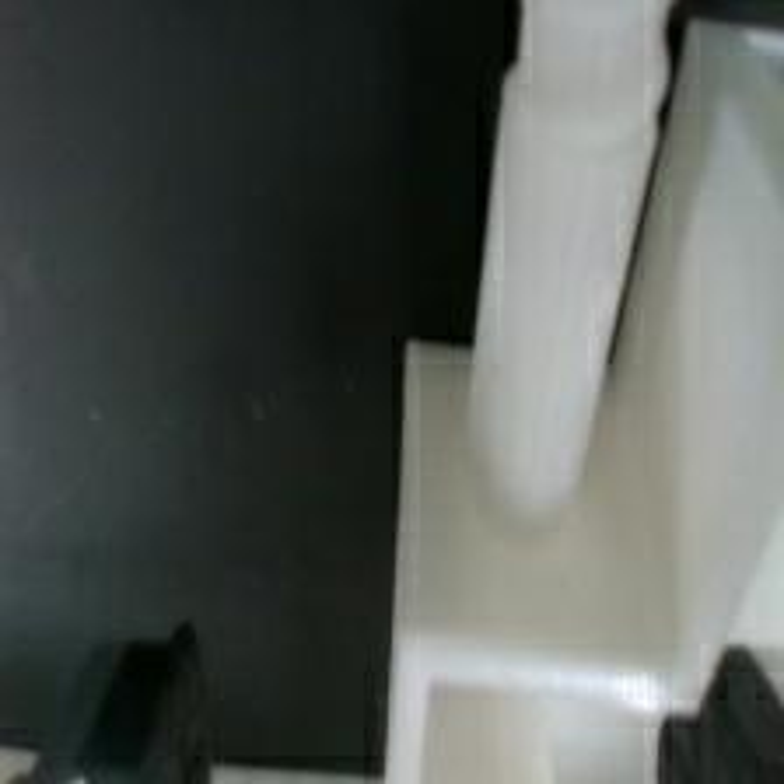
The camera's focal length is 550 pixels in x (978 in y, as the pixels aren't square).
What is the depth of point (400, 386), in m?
0.087
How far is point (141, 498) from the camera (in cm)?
10.0
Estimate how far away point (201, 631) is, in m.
0.114
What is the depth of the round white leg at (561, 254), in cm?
5.5
